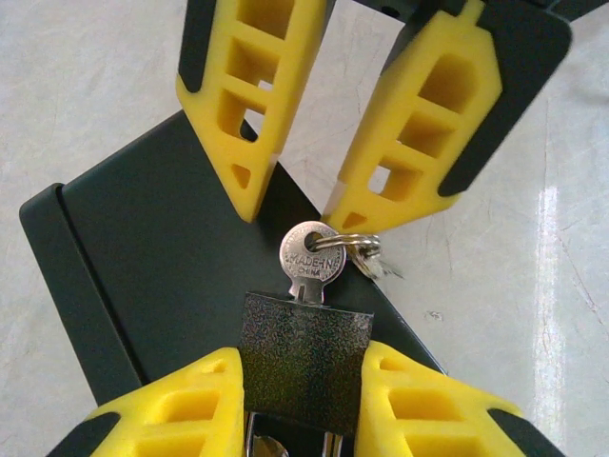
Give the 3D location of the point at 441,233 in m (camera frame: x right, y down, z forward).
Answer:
(0.108, 0.003, 0.282)

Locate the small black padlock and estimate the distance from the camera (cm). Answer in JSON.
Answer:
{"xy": [304, 333], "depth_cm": 8.4}

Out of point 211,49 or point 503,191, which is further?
point 503,191

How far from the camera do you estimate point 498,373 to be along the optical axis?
0.816 ft

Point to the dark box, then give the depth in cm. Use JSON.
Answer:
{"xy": [152, 267], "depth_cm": 11.7}

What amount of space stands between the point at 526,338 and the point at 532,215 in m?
0.090

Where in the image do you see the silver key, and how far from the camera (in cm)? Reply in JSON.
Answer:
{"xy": [311, 257], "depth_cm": 9.4}

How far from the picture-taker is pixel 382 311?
102 millimetres

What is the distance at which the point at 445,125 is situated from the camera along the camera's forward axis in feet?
0.265

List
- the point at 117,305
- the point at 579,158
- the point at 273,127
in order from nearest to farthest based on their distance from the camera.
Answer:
the point at 273,127, the point at 117,305, the point at 579,158

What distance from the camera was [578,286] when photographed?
25.7 centimetres

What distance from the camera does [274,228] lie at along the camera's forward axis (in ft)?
0.372

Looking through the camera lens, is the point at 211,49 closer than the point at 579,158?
Yes

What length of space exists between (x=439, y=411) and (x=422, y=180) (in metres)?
0.049

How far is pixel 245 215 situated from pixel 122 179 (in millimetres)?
57

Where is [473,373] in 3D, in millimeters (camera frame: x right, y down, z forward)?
(118, 97, 251)

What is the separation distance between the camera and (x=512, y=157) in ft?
0.957

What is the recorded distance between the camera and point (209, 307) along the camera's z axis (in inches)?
4.31

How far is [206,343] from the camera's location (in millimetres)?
107
